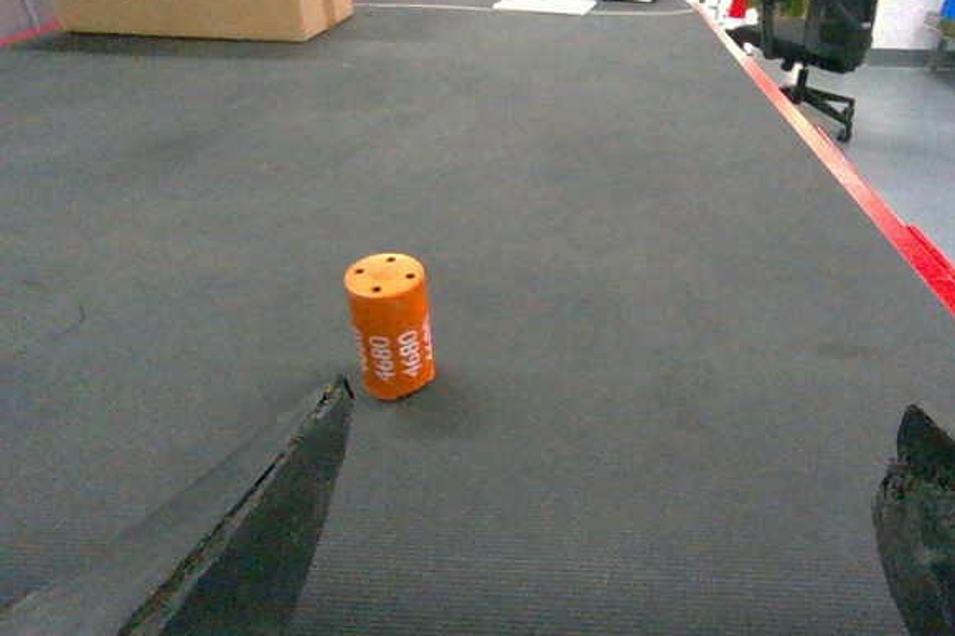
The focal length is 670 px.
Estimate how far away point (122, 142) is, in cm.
76.8
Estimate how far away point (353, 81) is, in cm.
98.0
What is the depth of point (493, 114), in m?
0.876
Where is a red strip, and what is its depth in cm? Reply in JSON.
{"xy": [944, 284], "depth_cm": 54.8}
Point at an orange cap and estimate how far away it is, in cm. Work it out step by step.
Position in the image: (390, 325)
Endpoints: (379, 255), (407, 393)
Apparent size = √((407 - 379)² + (393 - 255)²) = 141 px
Physical size ≈ 8.7 cm
Depth = focal length · physical size / apparent size = 670 · 8.7 / 141 = 41.3 cm
